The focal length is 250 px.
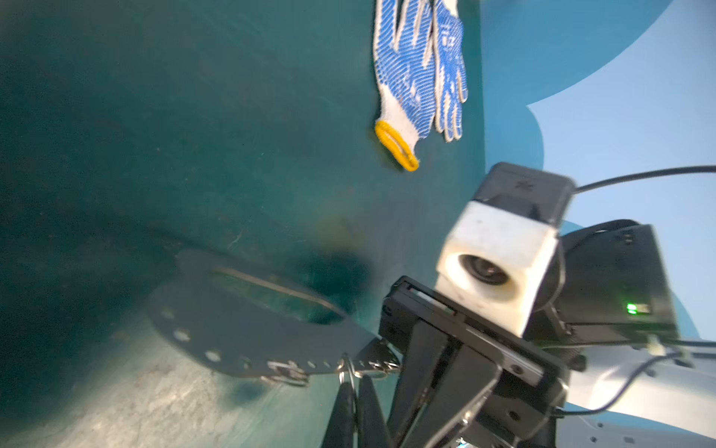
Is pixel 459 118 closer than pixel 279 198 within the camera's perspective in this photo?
No

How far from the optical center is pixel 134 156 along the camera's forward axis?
0.375ft

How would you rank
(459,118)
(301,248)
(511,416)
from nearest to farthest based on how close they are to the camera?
(511,416)
(301,248)
(459,118)

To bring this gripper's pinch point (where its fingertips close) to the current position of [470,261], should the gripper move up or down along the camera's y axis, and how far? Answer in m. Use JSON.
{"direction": "up", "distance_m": 0.047}

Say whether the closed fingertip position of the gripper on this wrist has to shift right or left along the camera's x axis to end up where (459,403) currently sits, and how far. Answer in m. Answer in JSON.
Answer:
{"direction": "right", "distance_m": 0.052}

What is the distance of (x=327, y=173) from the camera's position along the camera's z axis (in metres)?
0.202

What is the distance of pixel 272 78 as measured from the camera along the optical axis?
0.543 feet

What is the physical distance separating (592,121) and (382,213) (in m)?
0.517

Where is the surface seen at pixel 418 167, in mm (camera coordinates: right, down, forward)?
(85, -98, 321)

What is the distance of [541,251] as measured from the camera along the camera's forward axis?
0.262 feet

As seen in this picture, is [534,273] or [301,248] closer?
[534,273]

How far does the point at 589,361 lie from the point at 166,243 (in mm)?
269

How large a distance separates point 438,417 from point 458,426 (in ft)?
0.057

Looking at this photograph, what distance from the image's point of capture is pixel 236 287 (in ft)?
0.490

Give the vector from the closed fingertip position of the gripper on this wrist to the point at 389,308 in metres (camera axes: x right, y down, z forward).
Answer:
(0.025, -0.015, 0.071)

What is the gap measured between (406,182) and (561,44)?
48.9 cm

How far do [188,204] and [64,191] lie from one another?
0.042m

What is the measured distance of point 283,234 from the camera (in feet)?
0.567

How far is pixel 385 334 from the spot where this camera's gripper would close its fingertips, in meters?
0.086

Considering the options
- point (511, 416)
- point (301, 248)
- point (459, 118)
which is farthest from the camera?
point (459, 118)

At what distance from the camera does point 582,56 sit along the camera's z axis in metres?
0.472

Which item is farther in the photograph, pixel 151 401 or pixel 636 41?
pixel 636 41

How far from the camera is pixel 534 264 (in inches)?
3.12

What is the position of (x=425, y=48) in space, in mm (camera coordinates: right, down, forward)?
(92, -238, 317)

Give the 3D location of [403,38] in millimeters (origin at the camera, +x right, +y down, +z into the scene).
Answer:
(56, -219, 278)

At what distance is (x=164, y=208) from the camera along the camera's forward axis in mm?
123

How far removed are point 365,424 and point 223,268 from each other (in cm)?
11.2
